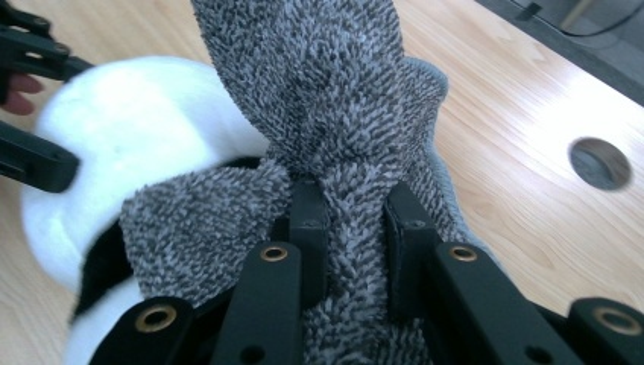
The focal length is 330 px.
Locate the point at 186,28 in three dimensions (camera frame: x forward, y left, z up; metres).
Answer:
(0.305, 0.126, 0.143)

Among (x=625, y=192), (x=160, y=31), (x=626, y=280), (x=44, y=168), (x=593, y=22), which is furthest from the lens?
(x=593, y=22)

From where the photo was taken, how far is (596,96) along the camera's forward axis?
0.294 m

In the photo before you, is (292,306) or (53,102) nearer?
(292,306)

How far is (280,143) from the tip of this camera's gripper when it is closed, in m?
0.032

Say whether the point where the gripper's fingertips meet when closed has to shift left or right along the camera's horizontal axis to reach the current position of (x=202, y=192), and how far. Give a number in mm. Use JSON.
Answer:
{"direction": "left", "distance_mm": 43}

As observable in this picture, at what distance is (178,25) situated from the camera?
0.306 metres

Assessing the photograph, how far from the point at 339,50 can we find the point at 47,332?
0.766 ft

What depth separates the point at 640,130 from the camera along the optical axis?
0.281m

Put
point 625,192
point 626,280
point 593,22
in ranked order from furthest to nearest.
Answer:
point 593,22
point 625,192
point 626,280

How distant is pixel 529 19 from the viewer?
1.286m

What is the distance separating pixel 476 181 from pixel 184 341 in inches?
9.61

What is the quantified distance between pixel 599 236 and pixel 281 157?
0.850ft

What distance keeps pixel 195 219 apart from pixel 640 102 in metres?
1.564

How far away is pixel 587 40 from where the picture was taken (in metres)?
1.245

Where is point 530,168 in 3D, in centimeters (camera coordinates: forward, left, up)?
(25.9, -16.5, 1.1)

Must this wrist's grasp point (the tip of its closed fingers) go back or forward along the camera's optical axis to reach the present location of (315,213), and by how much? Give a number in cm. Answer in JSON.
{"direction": "back", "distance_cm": 3.3}

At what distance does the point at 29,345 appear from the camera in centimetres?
19.0

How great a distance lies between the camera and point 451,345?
6.2 cm

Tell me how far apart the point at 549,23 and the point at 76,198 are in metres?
1.636

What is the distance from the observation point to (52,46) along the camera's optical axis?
0.590 feet

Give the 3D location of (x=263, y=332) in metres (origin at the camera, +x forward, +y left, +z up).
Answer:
(0.051, 0.009, -0.023)

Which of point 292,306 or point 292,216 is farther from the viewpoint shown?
point 292,216

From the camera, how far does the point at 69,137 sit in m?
0.149

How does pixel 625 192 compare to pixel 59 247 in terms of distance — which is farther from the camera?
pixel 625 192

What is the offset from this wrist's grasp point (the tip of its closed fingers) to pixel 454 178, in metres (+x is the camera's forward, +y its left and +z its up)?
(0.139, -0.093, 0.009)

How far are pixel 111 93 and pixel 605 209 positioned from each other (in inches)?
13.11
